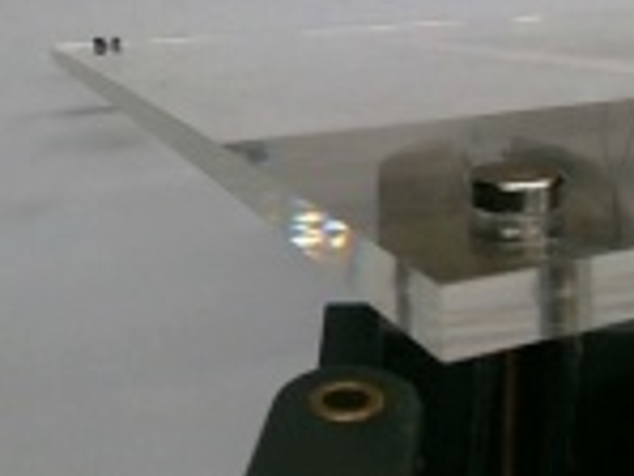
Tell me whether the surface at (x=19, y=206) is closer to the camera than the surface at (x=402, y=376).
nope
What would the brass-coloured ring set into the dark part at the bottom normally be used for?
A metal-lined hole like that normally takes a screw or bolt.
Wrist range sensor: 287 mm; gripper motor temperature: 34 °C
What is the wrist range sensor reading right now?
287 mm
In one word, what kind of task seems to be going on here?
Assembly
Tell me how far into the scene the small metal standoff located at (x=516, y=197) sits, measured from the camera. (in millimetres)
about 85 mm
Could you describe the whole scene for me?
A clear, thick plastic-looking sheet stretches across a plain pale surface, with a shiny silver cylinder near its front corner. Light makes small rainbow-coloured glints along the sheet's edge. Below it are dark parts, one of which has a brass-coloured ring around a hole.
